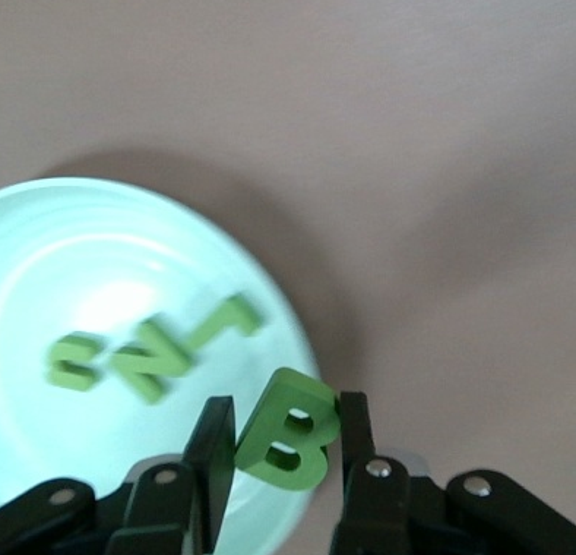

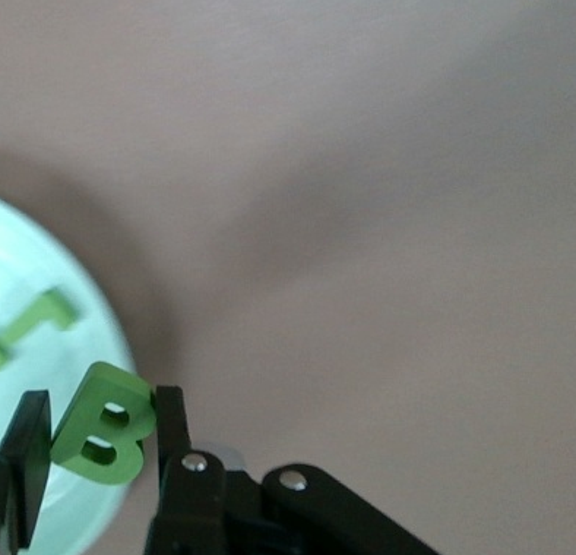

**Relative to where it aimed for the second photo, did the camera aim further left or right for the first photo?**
left

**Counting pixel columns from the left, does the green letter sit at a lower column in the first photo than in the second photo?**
no

